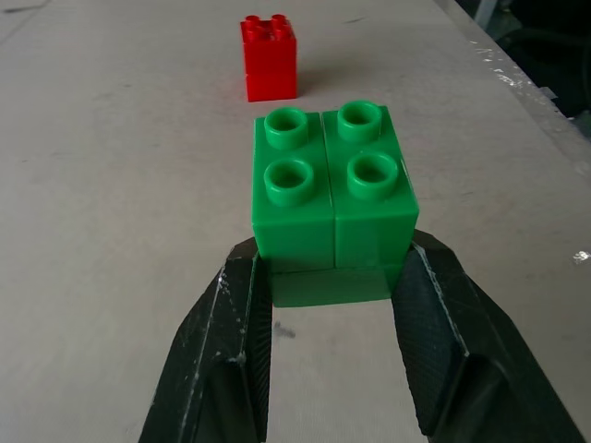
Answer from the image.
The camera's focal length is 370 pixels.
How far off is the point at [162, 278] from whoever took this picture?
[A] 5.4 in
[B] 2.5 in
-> [A] 5.4 in
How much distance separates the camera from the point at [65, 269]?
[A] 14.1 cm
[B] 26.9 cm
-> [A] 14.1 cm
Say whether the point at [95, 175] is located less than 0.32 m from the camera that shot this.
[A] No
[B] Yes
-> [B] Yes
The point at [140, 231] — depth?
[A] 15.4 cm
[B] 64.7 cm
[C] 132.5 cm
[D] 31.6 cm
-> [A] 15.4 cm
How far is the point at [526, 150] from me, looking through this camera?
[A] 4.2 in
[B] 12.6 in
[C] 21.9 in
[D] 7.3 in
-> [D] 7.3 in
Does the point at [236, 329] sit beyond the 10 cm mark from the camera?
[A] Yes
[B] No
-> [B] No
